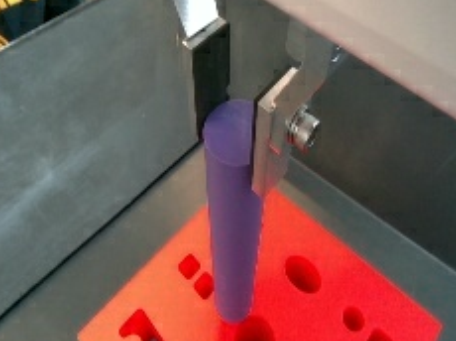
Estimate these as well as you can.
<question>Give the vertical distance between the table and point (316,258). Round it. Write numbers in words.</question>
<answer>five centimetres</answer>
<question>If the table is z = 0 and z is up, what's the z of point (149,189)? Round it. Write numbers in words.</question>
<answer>zero centimetres</answer>
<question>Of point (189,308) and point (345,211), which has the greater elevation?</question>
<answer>point (189,308)</answer>
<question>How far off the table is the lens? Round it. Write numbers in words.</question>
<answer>thirty centimetres</answer>
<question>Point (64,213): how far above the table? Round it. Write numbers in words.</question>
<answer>three centimetres</answer>
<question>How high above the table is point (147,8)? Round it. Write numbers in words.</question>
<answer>eleven centimetres</answer>
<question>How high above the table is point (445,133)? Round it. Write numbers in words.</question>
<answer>nine centimetres</answer>
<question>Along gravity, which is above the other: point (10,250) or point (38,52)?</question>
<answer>point (38,52)</answer>
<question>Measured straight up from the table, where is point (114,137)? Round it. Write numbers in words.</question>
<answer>five centimetres</answer>
